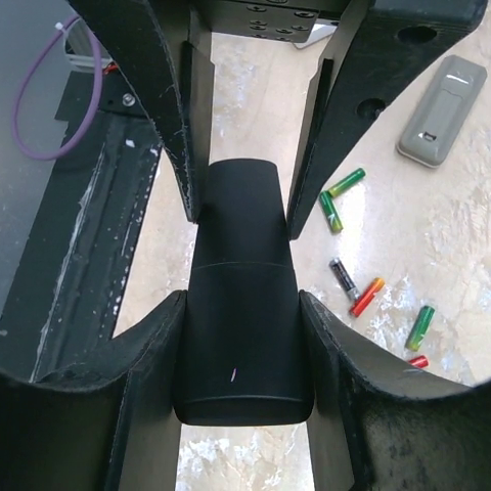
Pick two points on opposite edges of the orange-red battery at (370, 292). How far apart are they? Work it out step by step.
Real span ~ 4.4 cm
Edge pixels: (352, 314), (382, 279)
Span in the image = sqrt((382 - 352)**2 + (314 - 279)**2) = 46 px
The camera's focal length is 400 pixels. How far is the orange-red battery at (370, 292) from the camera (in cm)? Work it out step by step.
Distance from the camera = focal length * real span / span in the image = 400 * 4.4 / 46 = 38.3 cm
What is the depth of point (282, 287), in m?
0.138
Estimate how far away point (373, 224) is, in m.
0.401
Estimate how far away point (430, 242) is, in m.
0.393
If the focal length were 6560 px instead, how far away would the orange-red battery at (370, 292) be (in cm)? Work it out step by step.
Distance from the camera = focal length * real span / span in the image = 6560 * 4.4 / 46 = 627.5 cm
